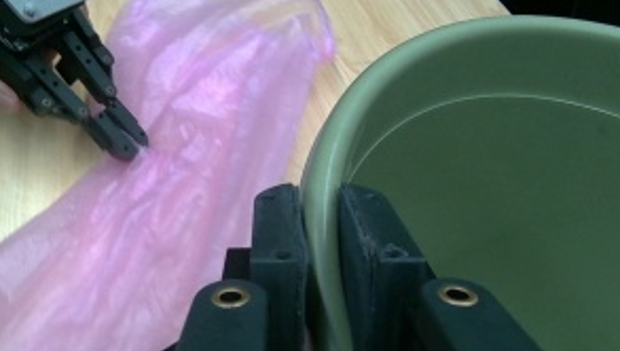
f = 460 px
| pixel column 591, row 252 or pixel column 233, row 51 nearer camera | Pixel column 591, row 252 |
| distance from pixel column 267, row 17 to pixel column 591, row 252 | 34.3cm |
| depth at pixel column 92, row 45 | 30.9cm |
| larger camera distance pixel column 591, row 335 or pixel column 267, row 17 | Pixel column 267, row 17 |
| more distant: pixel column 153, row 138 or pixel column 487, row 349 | Pixel column 153, row 138 |
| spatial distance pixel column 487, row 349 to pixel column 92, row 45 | 32.4cm |
